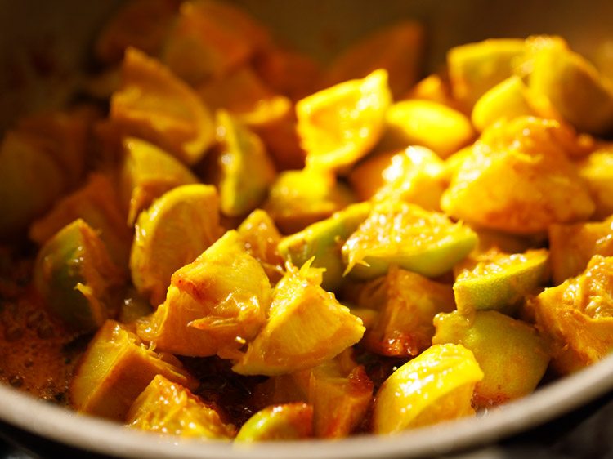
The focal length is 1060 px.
real length of the cut lemon quarter at 405,242: 3.4 cm
the lemon piece at 519,179 breadth: 3.0 cm
the cut lemon quarter at 405,242 distance from viewpoint: 26.7 cm
